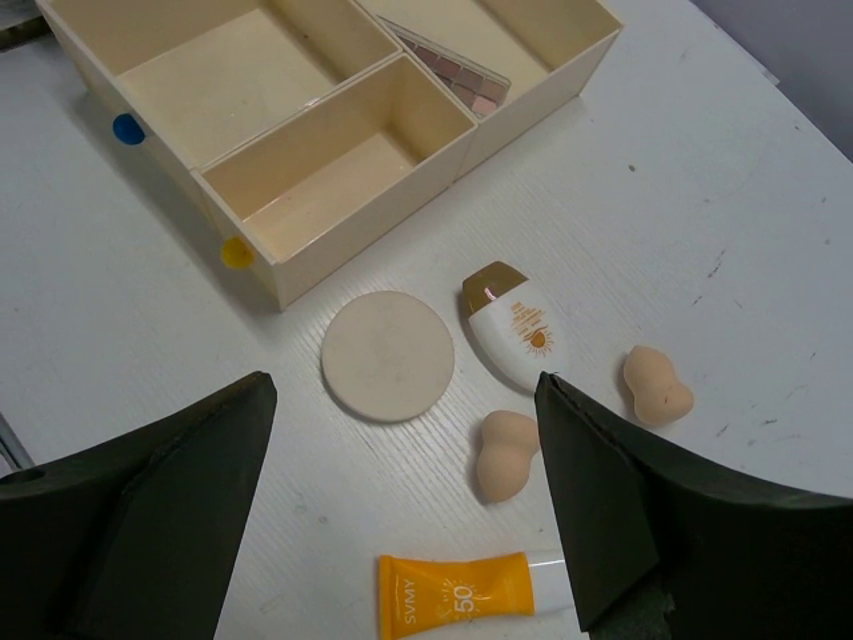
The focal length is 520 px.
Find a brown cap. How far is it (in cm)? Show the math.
Position in the image: (496, 279)
Opposite edges: (465, 299), (513, 268)
Span in pixels = √((513 - 465)² + (299 - 268)²) = 57 px
True span ≈ 4.2 cm
Distance = focal length × true span / span in pixels = 520 × 4.2 / 57 = 38.3 cm
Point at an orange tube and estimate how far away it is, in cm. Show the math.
Position in the image: (424, 596)
Opposite edges: (380, 598), (532, 595)
Span in pixels = √((532 - 380)² + (598 - 595)²) = 152 px
True span ≈ 8.7 cm
Distance = focal length × true span / span in pixels = 520 × 8.7 / 152 = 29.8 cm
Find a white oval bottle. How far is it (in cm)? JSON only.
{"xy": [513, 320], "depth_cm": 35.4}
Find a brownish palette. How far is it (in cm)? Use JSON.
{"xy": [481, 90], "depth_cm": 43.3}
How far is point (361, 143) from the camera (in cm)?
40.0
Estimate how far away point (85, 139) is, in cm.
36.1
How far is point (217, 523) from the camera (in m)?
0.109
